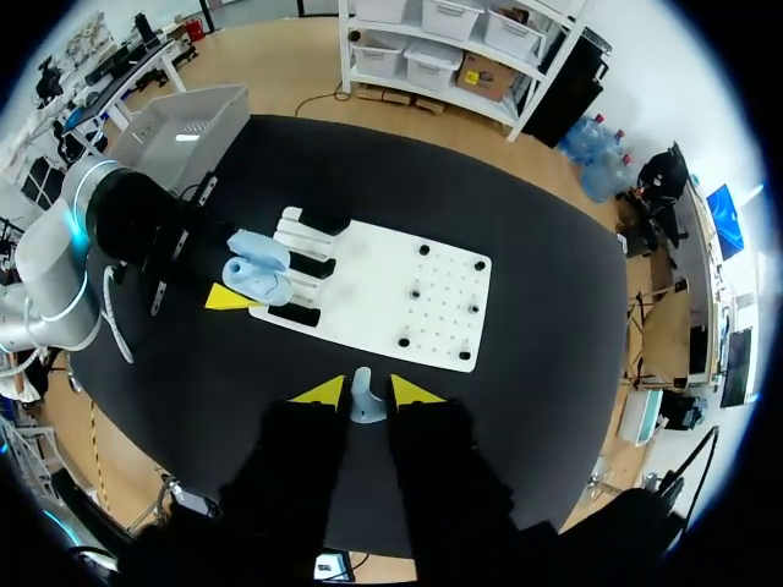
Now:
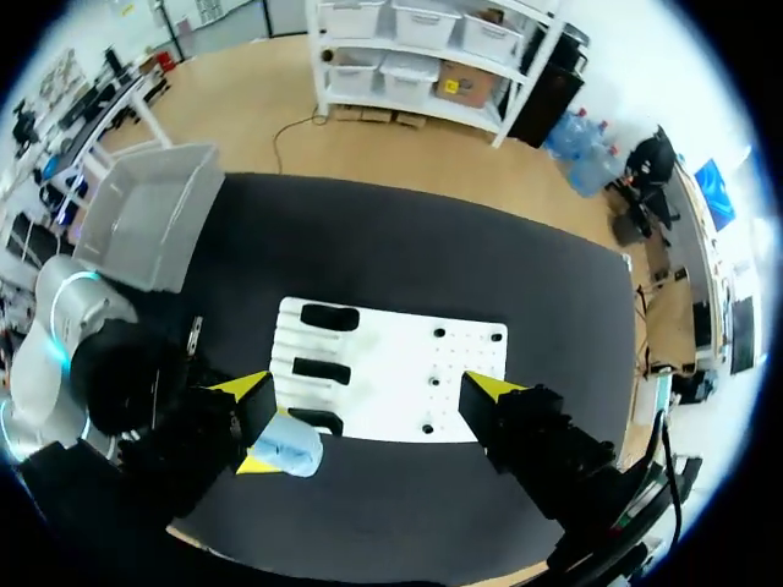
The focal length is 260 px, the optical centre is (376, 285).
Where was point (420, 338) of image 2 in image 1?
[405, 252]
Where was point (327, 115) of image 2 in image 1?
[349, 92]
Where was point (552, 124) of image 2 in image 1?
[568, 126]
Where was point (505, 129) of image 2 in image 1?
[521, 123]
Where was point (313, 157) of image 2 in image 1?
hidden
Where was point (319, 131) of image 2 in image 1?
[341, 106]
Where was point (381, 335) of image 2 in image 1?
[368, 243]
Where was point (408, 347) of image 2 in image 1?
[393, 259]
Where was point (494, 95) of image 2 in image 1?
[514, 92]
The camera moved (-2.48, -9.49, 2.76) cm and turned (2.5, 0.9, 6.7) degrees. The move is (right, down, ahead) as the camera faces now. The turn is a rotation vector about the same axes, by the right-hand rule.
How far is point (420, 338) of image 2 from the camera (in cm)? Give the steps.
Same point in image 1: (405, 252)
Lens distortion: small
With the camera's turn undone = (405, 252) rotated by (-2.5, -0.9, -6.7) degrees = (397, 261)
Parallax in y = 261 - 338 = -77 px
Pixels from centre = 261 - 285 = -24 px
Depth = (focal length * move down - pixels from centre * move ahead) / parallax = (260 * (-9.49) - (-24) * 2.76) / (-77) = (-2467.4 - (-66.24)) / (-77) = -2401.16 / (-77) = 31.2 cm
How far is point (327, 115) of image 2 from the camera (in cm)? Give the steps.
Same point in image 1: (349, 92)
Lens distortion: too large to triangulate
Depth: about 140.1 cm
